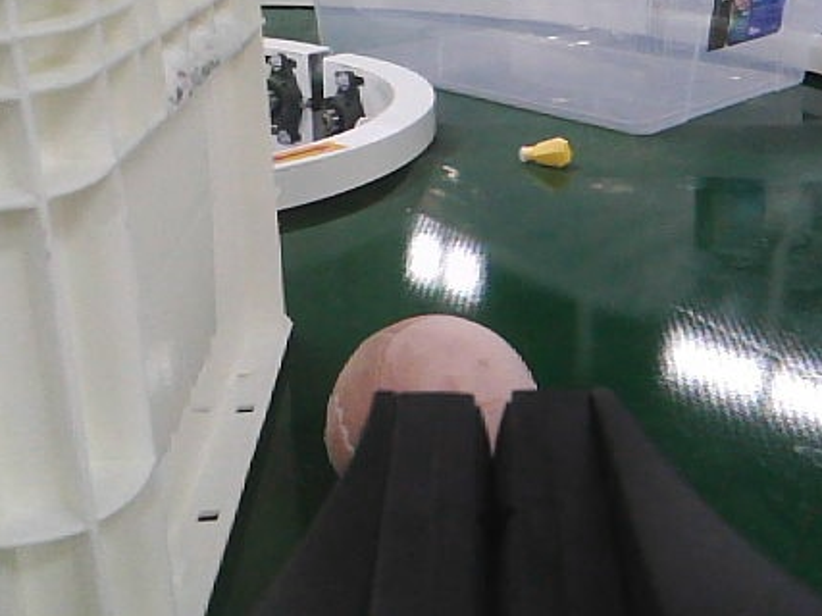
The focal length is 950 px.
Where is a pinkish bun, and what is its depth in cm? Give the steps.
Pixel: (424, 372)
Edges: (327, 404), (528, 369)
Span in pixels = √((528 - 327)² + (404 - 369)²) = 204 px
Physical span ≈ 7.6 cm
Depth = focal length · physical span / span in pixels = 950 · 7.6 / 204 = 35.4 cm
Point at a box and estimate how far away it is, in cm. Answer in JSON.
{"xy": [60, 278], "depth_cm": 22.6}
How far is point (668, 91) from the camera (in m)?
0.925
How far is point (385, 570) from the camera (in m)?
0.083
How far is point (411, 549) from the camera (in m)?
0.086
